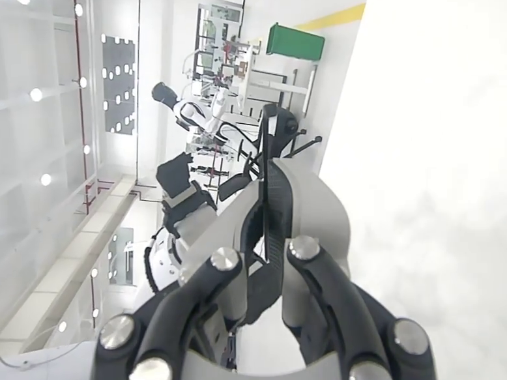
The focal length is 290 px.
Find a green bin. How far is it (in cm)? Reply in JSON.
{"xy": [283, 41], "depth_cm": 244.4}
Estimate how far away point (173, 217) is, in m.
0.253
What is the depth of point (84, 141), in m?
6.168
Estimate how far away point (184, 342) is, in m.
0.067
